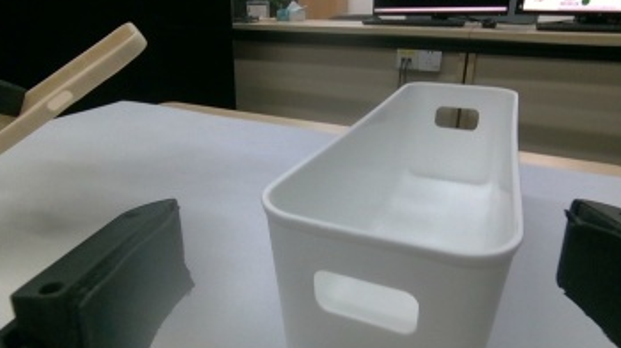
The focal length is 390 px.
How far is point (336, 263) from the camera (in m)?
0.144
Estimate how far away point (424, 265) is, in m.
0.129
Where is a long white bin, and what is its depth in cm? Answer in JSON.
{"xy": [394, 212], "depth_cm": 33.6}
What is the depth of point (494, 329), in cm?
22.4
